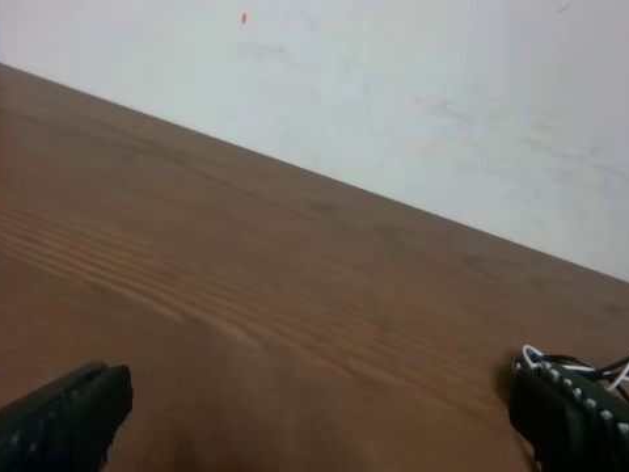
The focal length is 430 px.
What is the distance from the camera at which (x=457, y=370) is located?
14.08 inches

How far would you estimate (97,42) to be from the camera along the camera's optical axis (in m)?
0.564

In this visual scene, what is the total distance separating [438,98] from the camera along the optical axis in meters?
0.531

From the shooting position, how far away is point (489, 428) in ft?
1.033

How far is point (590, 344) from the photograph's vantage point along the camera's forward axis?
1.468 feet

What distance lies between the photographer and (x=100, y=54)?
0.571m

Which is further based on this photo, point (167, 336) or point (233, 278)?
point (233, 278)

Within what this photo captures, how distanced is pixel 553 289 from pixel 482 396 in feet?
0.845

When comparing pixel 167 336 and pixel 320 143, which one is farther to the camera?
pixel 320 143

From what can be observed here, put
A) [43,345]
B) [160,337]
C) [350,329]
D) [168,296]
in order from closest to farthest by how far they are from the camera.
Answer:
[43,345] → [160,337] → [168,296] → [350,329]

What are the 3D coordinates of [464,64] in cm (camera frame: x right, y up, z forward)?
(18.2, 20.7, 50.9)

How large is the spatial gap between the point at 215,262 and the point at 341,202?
0.724ft

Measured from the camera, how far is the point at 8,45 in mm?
582

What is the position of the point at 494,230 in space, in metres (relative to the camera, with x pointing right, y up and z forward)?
(0.256, 0.008, 0.598)

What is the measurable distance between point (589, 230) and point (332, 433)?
0.496 m

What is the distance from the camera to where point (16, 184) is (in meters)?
0.393

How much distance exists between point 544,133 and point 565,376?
530mm
